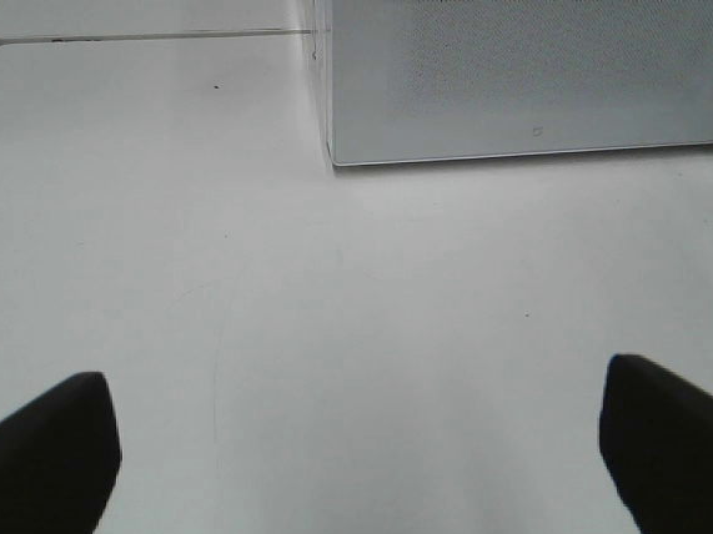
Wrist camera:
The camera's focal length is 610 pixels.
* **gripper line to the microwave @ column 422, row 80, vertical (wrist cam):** Up: 4.2 centimeters
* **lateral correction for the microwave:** Right
